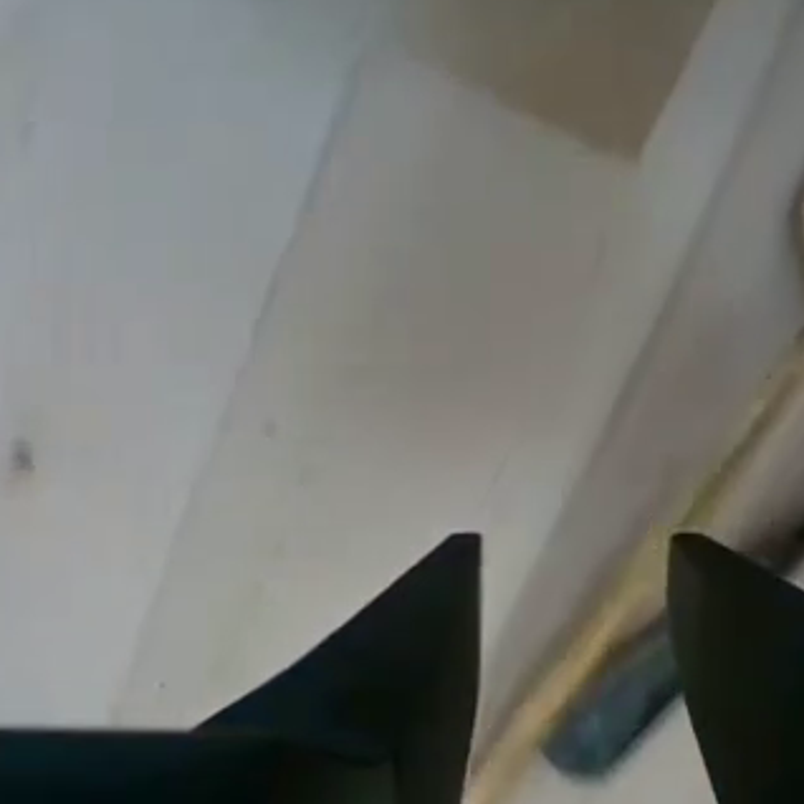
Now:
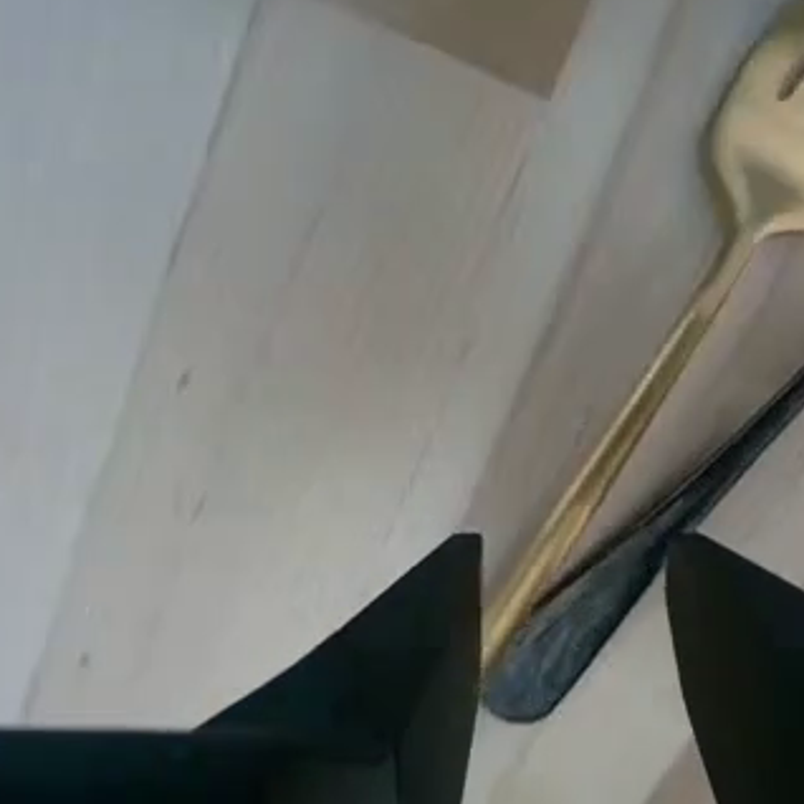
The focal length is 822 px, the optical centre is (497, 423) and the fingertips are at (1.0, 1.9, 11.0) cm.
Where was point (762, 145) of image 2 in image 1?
out of view
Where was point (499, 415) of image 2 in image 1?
[576, 470]
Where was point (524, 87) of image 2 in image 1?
[612, 154]
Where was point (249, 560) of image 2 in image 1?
[321, 601]
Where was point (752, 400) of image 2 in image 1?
out of view
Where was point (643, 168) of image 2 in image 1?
[732, 229]
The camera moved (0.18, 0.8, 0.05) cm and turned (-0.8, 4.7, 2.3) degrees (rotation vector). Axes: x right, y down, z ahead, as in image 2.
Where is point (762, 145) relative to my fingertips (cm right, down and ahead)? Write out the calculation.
Match in image 1: out of view, so can't triangulate
Depth ≈ 13.1 cm
Right of the camera = (x - centre x) × depth / focal length = (762 - 497) × 13.1 / 822 = 4.2 cm
Down from the camera = (y - centre y) × depth / focal length = (145 - 423) × 13.1 / 822 = -4.4 cm
Offset = (right, down, depth) - fingertips = (4.2, -4.4, 13.1) - (1.0, 1.9, 11.0) = (3.2, -6.3, 2.1) cm
Between the fingers? no
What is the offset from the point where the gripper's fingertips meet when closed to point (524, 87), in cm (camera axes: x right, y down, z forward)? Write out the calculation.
Match in image 1: (612, 154)
Lens distortion: small
Corrected for the turn = (612, 154) rotated by (0.8, -4.7, -2.3) degrees = (533, 140)
Parallax in y = 140 - 87 = 53 px
Pixels from centre = 140 - 423 = -283 px
Depth = (focal length × move down - pixels from centre × move ahead) / parallax = (822 × 0.8 - (-283) × 0.05) / 53 = (657.6 - (-14.15)) / 53 = 671.75 / 53 = 12.7 cm
Right of the camera = (x - centre x) × depth / focal length = (524 - 497) × 12.7 / 822 = 0.4 cm
Down from the camera = (y - centre y) × depth / focal length = (87 - 423) × 12.7 / 822 = -5.2 cm
Offset = (right, down, depth) - fingertips = (0.4, -5.2, 12.7) - (1.0, 1.9, 11.0) = (-0.6, -7.1, 1.7) cm
Between the fingers? no
